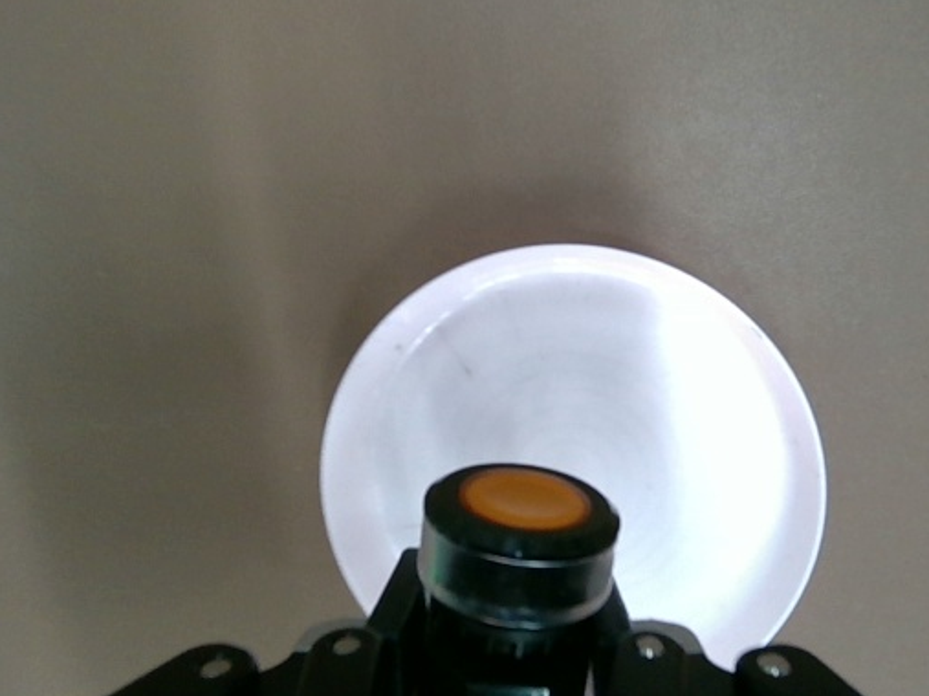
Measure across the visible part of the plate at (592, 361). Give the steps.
Actual size ≈ 18.5 cm
Edges: (332, 403), (825, 482)
Apparent size = √((825 − 332)² + (482 − 403)²) = 499 px
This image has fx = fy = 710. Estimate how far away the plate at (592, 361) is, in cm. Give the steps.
Distance = focal length × actual size / apparent size = 710 × 18.5 / 499 = 26.3 cm
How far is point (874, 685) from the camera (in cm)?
28.3
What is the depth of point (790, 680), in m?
0.106
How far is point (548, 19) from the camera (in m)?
0.251
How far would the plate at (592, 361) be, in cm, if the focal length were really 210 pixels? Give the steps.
Distance = focal length × actual size / apparent size = 210 × 18.5 / 499 = 7.8 cm
